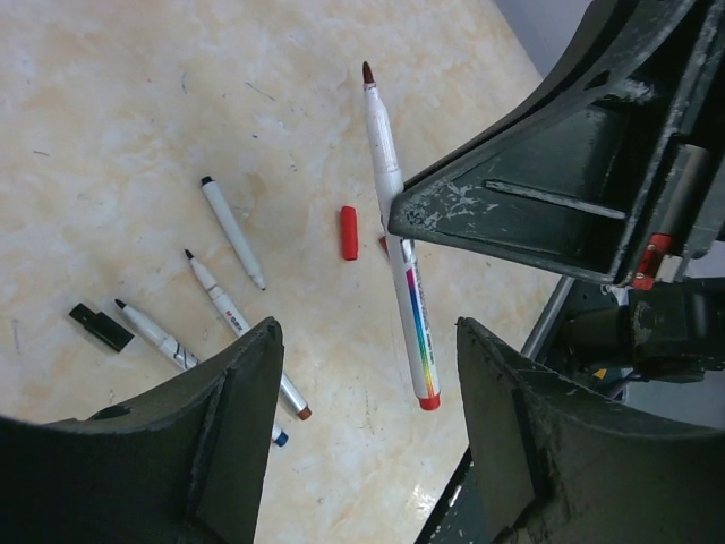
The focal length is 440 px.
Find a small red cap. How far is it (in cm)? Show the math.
Pixel: (348, 215)
Opposite edges: (348, 206), (350, 259)
Apparent span = sqrt((350 - 348)^2 + (259 - 206)^2) = 53 px
Actual span: about 4.2 cm
Distance from the camera = focal length * actual span / apparent span = 440 * 4.2 / 53 = 34.9 cm
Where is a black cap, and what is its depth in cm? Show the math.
Pixel: (96, 323)
Opposite edges: (76, 307), (126, 344)
Apparent span = sqrt((126 - 76)^2 + (344 - 307)^2) = 62 px
Actual span: about 3.3 cm
Distance from the camera = focal length * actual span / apparent span = 440 * 3.3 / 62 = 23.4 cm
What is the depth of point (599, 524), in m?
0.061
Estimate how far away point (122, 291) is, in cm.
25.9
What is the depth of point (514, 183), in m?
0.150
